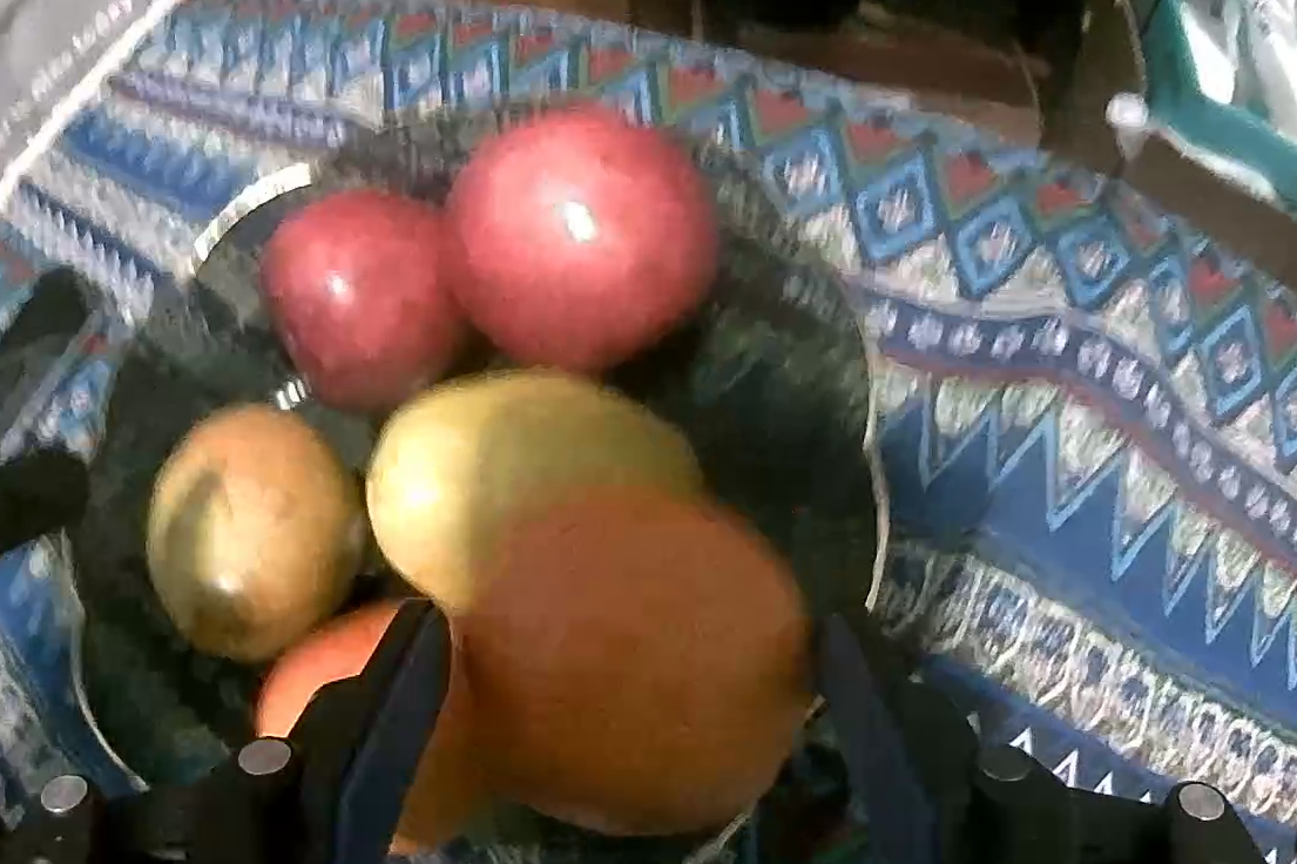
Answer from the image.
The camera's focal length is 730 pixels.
- the red apple at (579, 220) width (real) (millimeters): 67
- far object the red apple at (579, 220) vs the large orange at (637, 633): red apple
